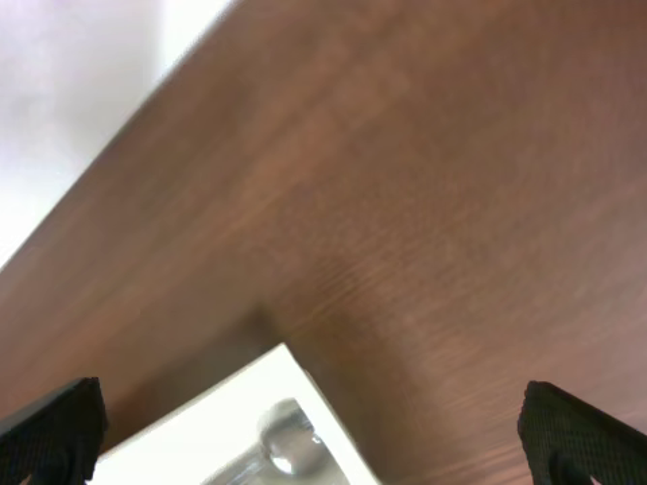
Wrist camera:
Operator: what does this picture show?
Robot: A close view of a brown wooden-looking surface with the corner of a white tray or box holding a shiny spoon-like object, framed by two dark gripper fingers.
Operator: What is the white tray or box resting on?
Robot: The brown wood-look surface
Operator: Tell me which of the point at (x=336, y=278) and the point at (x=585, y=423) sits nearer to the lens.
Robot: The point at (x=585, y=423).
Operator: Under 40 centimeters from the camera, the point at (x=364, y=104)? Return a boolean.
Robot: True
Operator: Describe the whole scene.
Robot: A brown wood-look surface fills most of the view, with a bright white area past its edge at the upper left. At the bottom left, the corner of a white tray or box is visible with a shiny metal spoon-like object in it. Two dark gripper fingertips show at the lower left and right edges.
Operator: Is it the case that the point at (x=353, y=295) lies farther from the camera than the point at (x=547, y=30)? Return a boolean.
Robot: True
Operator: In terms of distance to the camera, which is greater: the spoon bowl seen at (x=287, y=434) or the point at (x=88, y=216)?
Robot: The point at (x=88, y=216).
